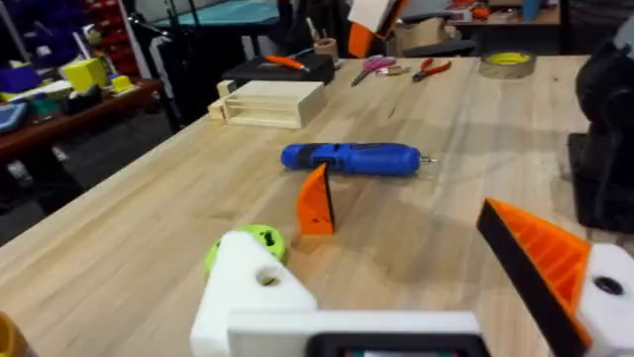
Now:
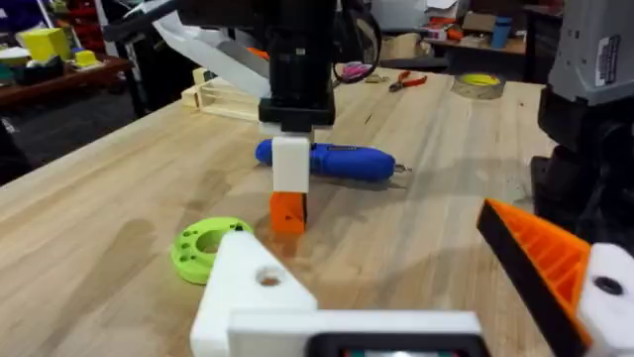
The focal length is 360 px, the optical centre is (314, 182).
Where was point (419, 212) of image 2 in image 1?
[449, 205]
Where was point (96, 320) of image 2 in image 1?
[143, 332]
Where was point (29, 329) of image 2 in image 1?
[85, 343]
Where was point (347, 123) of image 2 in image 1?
[370, 120]
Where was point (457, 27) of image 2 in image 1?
[482, 5]
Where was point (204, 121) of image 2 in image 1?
[231, 132]
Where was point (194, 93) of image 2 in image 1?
[220, 106]
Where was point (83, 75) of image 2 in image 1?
[120, 100]
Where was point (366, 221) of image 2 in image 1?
[393, 218]
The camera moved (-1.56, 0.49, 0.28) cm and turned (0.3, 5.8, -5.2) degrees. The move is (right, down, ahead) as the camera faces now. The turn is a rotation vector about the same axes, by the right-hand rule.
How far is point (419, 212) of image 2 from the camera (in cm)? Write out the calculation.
In image 1: (449, 205)
Lens distortion: small
Without the rotation = (449, 205) rotated by (-0.3, -5.8, 5.2) degrees = (406, 216)
Parallax in x = 406 - 419 = -13 px
Pixels from centre = 406 - 314 = 92 px
Depth = (focal length · move right - pixels from centre · move ahead) / parallax = (360 · (-1.56) - 92 · 0.28) / (-13) = (-561.6 - 25.76) / (-13) = -587.36 / (-13) = 45.2 cm
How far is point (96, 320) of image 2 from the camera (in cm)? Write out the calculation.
In image 1: (143, 332)
Lens distortion: small
Without the rotation = (143, 332) rotated by (-0.3, -5.8, 5.2) degrees = (81, 324)
Parallax in x = 81 - 96 = -15 px
Pixels from centre = 81 - 314 = -233 px
Depth = (focal length · move right - pixels from centre · move ahead) / parallax = (360 · (-1.56) - (-233) · 0.28) / (-15) = (-561.6 - (-65.24)) / (-15) = -496.36 / (-15) = 33.1 cm
